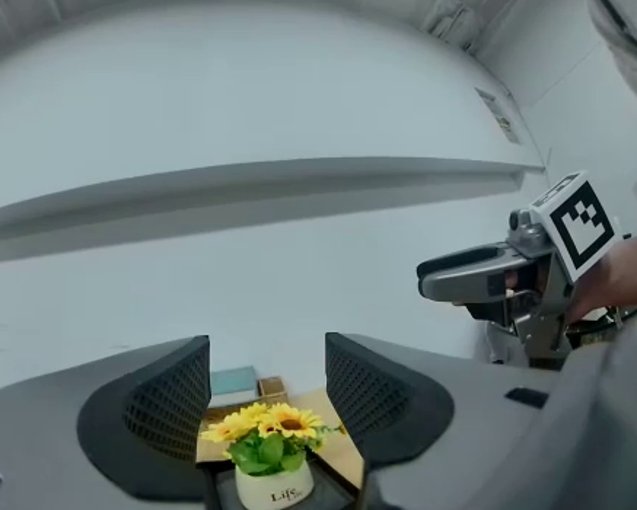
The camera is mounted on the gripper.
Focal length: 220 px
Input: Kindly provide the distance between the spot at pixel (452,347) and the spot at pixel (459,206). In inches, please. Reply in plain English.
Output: Straight-line distance, the spot at pixel (452,347) to the spot at pixel (459,206): 26.9 inches.
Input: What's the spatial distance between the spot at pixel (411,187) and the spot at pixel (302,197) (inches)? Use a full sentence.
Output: A string stretched from the spot at pixel (411,187) to the spot at pixel (302,197) would measure 21.1 inches.
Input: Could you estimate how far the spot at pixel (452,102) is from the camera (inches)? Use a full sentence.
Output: Judging by eye, the spot at pixel (452,102) is 40.0 inches from the camera.
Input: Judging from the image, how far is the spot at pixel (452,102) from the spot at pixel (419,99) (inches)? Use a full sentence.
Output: Measured point to point, the spot at pixel (452,102) and the spot at pixel (419,99) are 11.9 inches apart.
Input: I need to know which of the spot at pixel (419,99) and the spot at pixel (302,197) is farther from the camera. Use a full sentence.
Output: Of the spot at pixel (419,99) and the spot at pixel (302,197), the one sitting further away is the spot at pixel (419,99).
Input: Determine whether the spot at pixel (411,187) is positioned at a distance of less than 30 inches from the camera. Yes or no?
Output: no
